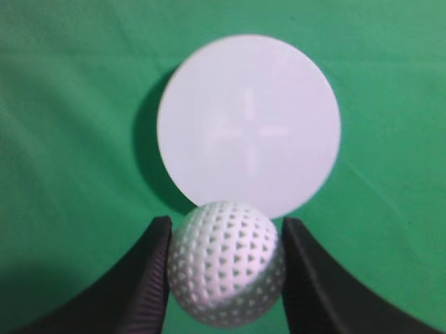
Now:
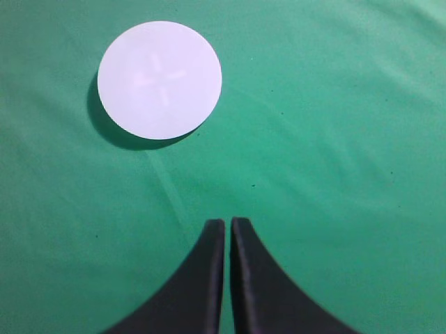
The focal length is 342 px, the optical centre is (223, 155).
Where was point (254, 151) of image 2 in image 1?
[355, 262]
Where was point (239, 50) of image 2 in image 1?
[373, 114]
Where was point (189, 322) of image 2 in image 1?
on the gripper
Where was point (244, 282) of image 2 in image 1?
on the gripper
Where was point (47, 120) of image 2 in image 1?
[70, 143]
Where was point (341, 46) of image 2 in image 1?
out of view
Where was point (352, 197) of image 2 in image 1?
out of view
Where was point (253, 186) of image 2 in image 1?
hidden
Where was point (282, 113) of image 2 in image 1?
[408, 223]
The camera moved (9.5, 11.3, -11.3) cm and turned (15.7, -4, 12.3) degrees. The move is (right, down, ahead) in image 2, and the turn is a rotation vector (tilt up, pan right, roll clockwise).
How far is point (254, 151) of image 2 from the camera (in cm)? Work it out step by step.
Match in image 1: (355, 262)
Lens distortion: small
Corrected for the turn = (355, 262) rotated by (-15.7, 4, -12.3) degrees = (437, 342)
Parallax in y = 342 - 151 = 191 px
Pixels from centre = 342 - 155 = 187 px
Depth = (focal length * move down - pixels from centre * move ahead) / parallax = (342 * 11.3 - 187 * (-11.3)) / 191 = (3864.6 - (-2113.1)) / 191 = 5977.7 / 191 = 31.3 cm
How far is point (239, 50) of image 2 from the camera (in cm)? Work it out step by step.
Match in image 1: (373, 114)
Lens distortion: small
Corrected for the turn = (373, 114) rotated by (-15.7, 4, -12.3) degrees = (398, 173)
Parallax in x = 398 - 239 = 159 px
Pixels from centre = 398 - 223 = 175 px
Depth = (focal length * move right - pixels from centre * move ahead) / parallax = (342 * 9.5 - 175 * (-11.3)) / 159 = (3249 - (-1977.5)) / 159 = 5226.5 / 159 = 32.9 cm
